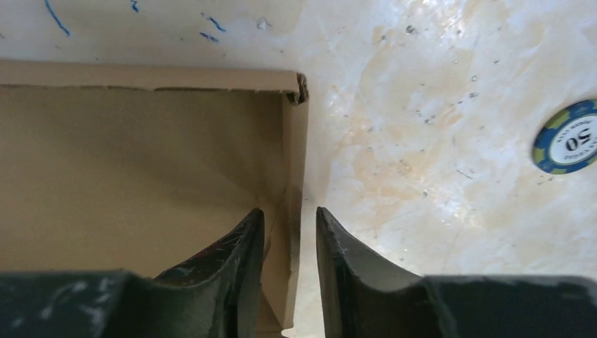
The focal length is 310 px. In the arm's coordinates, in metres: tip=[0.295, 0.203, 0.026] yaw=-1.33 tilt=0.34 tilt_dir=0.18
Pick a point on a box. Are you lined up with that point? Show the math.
Box: at (148, 151)
Going straight down, the gripper lands at: (290, 212)
Error right in the image ≈ -0.062 m
Error up in the image ≈ 0.033 m
Image right, in the arm's axes = (cos(yaw), sin(yaw)) = (cos(-1.33), sin(-1.33)) = (0.238, -0.971)
Image up, in the arm's axes = (-sin(yaw), cos(yaw)) = (0.971, 0.238)
Move = error right × image right + error up × image up = -0.062 × (0.238, -0.971) + 0.033 × (0.971, 0.238) = (0.017, 0.068) m
Target = tip + move = (0.295, 0.203) + (0.017, 0.068) = (0.312, 0.271) m
Distance to move = √(0.017² + 0.068²) = 0.070 m
Lined up (within 0.02 m)? 0.070 ≥ 0.02, so no
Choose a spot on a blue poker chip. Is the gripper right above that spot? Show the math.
Blue poker chip: at (564, 147)
Going straight down, the gripper lands at: (290, 212)
Error right in the image ≈ 0.138 m
Error up in the image ≈ 0.028 m
Image right, in the arm's axes = (cos(yaw), sin(yaw)) = (cos(-1.33), sin(-1.33)) = (0.238, -0.971)
Image up, in the arm's axes = (-sin(yaw), cos(yaw)) = (0.971, 0.238)
Move = error right × image right + error up × image up = 0.138 × (0.238, -0.971) + 0.028 × (0.971, 0.238) = (0.060, -0.127) m
Target = tip + move = (0.295, 0.203) + (0.060, -0.127) = (0.355, 0.076) m
Distance to move = √(0.060² + (-0.127)²) = 0.140 m
Lined up (within 0.02 m)? 0.140 ≥ 0.02, so no
